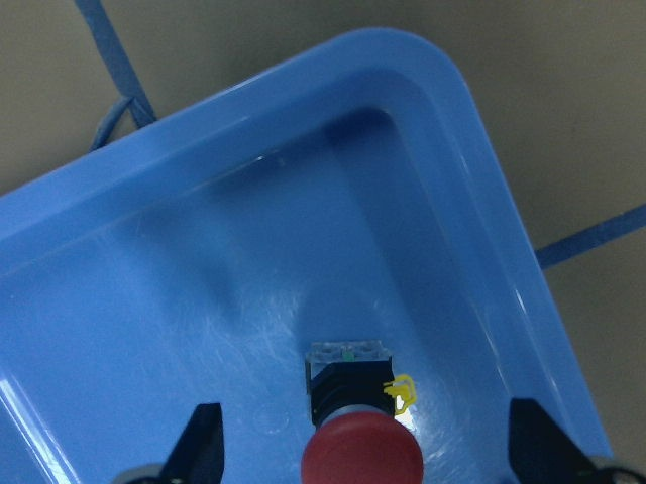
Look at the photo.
Query: What distance separates the point at <184, 301> from the camera (cm)?
Result: 20.9 centimetres
Query: How far is the point at <426, 91> from where the picture was taken (cm)?
Result: 17.6 centimetres
Query: Please identify which of the point at <385, 420> and the point at <570, 120> is nearest the camera.
Result: the point at <385, 420>
Query: What's the range from the camera to the point at <235, 79> (cm)?
Result: 19.8 centimetres
Query: Give me the range from the camera to the point at <296, 370>. In cm, please.
Result: 21.4 centimetres
Query: distance the point at <235, 79> and the point at <426, 91>
In cm, please.
Result: 8.0 centimetres
Query: Guess how far the point at <91, 105> is from the lens. In cm, please.
Result: 19.7 centimetres
